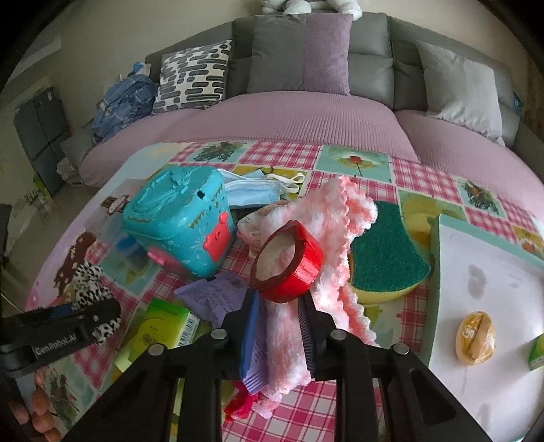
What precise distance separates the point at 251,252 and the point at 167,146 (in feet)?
1.404

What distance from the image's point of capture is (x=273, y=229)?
165mm

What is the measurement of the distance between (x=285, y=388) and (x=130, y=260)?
231mm

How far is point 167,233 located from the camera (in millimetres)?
127

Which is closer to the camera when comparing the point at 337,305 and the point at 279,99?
the point at 337,305

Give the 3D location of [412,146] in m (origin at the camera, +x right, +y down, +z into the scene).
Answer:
(0.355, -0.244, 0.418)

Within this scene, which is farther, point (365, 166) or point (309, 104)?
point (309, 104)

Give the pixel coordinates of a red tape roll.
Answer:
[289, 261]

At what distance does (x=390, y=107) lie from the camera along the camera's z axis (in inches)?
25.64

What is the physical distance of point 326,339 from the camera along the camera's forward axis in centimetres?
7.3

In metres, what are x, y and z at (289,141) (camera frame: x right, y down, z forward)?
(0.025, -0.182, 0.357)

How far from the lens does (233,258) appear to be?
0.206 m

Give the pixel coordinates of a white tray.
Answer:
[493,278]

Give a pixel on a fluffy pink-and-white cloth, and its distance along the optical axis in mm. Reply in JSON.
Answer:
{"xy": [340, 231], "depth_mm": 149}

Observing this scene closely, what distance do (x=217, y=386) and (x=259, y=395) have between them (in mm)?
83

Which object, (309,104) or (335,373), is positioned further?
(309,104)

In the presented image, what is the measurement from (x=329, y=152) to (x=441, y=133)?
43.1 cm

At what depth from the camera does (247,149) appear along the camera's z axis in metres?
0.346

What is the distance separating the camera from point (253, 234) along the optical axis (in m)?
0.191

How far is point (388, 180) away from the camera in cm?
25.8

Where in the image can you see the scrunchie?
(90, 282)
